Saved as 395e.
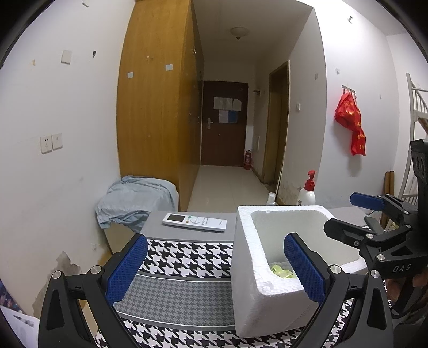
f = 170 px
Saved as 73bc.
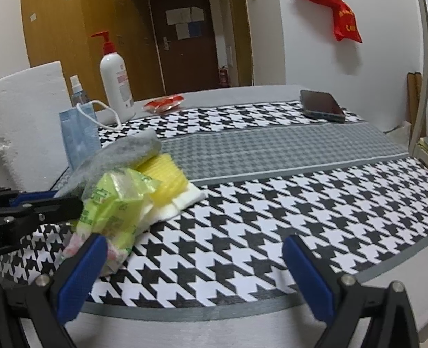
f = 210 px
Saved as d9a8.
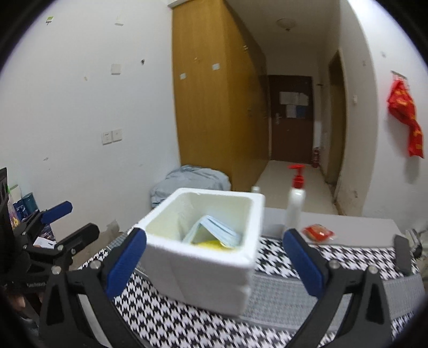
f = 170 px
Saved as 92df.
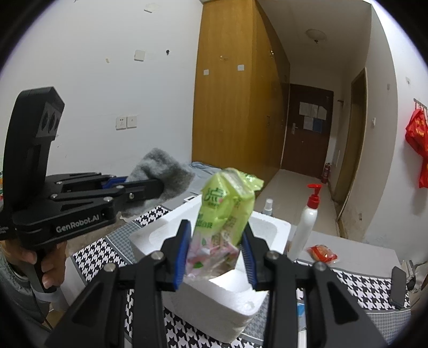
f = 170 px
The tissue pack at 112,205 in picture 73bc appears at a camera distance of 12 cm.
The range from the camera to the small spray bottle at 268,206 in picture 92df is 39 cm.
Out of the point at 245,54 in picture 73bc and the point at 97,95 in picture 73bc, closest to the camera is the point at 97,95 in picture 73bc.
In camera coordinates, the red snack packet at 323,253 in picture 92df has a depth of 33 cm.
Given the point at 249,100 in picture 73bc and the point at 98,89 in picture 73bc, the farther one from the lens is the point at 98,89 in picture 73bc.
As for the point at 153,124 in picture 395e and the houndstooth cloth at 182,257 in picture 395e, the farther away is the point at 153,124 in picture 395e.
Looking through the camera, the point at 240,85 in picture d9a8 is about 149 cm away.
